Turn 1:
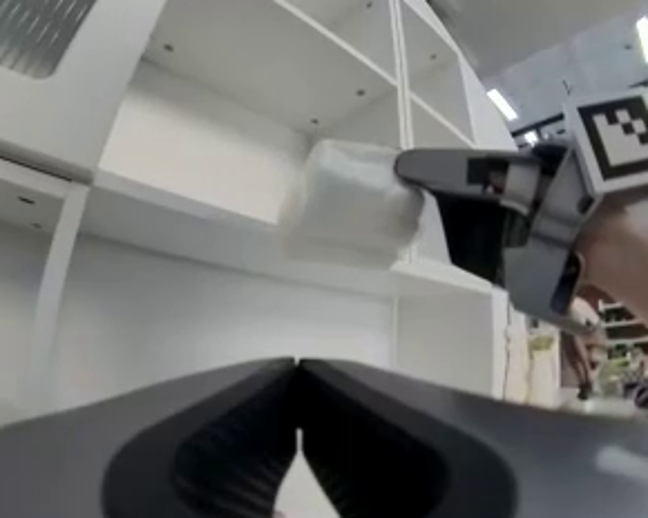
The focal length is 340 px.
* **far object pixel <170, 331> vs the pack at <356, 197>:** pixel <170, 331>
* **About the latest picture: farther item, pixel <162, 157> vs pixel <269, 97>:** pixel <269, 97>
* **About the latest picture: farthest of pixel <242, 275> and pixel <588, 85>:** pixel <588, 85>
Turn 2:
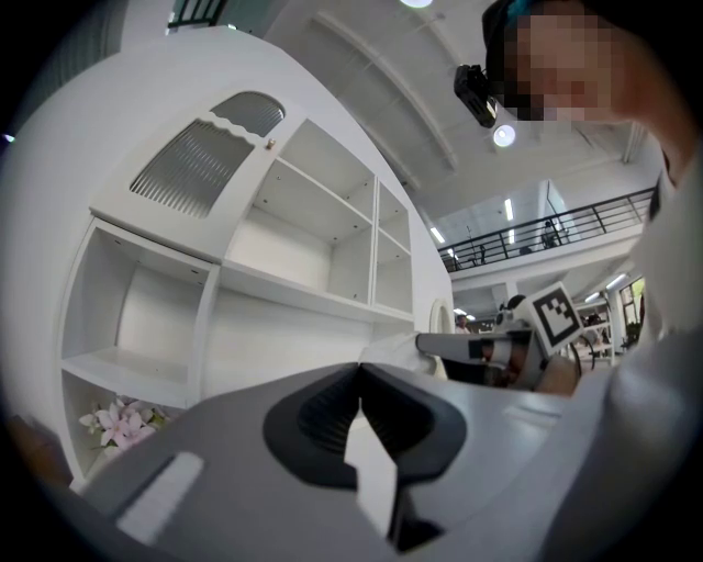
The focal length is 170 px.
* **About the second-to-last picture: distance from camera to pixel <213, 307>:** 21 in
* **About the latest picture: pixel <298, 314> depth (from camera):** 23 in
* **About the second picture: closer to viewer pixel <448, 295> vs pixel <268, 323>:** pixel <268, 323>
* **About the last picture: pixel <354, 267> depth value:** 24 in
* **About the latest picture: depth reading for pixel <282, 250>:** 23 in
